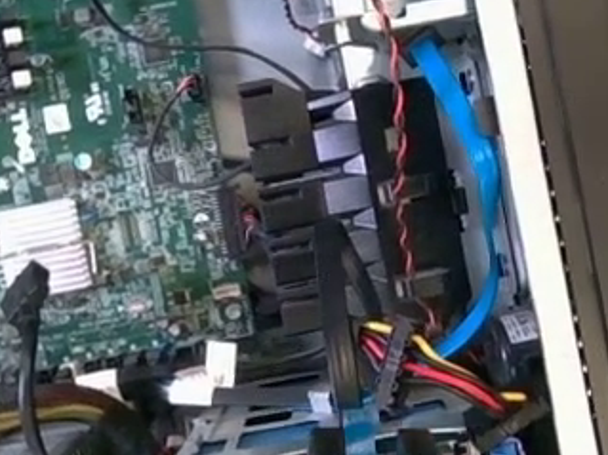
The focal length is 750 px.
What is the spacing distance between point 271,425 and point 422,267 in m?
0.082

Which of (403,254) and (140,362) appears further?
(140,362)

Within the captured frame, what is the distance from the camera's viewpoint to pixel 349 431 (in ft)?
0.619

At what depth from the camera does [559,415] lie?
21.3 cm

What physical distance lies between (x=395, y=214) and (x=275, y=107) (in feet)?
0.205

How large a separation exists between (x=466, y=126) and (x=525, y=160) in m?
0.021

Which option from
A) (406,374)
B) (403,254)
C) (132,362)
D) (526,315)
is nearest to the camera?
(406,374)

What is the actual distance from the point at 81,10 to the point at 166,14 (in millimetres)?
42

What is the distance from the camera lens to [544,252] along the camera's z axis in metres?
0.213

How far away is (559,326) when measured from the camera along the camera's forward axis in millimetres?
213

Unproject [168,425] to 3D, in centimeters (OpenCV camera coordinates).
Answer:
(-6.1, 8.9, 33.5)

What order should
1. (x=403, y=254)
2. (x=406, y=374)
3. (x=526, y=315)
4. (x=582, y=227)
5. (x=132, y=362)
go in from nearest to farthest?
(x=406, y=374)
(x=582, y=227)
(x=526, y=315)
(x=403, y=254)
(x=132, y=362)

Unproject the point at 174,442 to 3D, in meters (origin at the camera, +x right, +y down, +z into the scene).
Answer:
(-0.058, 0.096, 0.333)

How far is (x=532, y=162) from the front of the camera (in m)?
0.213

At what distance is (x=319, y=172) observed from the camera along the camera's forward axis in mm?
295

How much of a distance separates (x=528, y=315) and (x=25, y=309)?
0.650ft

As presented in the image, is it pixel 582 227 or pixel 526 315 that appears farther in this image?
pixel 526 315

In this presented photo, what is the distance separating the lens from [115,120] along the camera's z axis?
0.370 meters

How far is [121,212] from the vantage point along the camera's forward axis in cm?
37.1

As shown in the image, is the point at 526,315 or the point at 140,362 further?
the point at 140,362

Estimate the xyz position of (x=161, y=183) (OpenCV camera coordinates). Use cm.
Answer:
(-7.0, -2.1, 37.0)

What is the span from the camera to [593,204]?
21.1 cm

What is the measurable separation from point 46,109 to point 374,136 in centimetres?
17.8
